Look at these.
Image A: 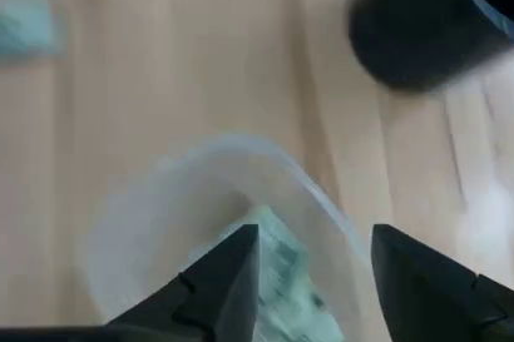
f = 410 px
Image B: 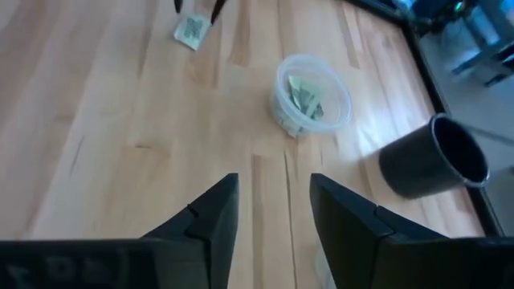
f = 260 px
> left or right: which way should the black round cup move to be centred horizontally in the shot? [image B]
left
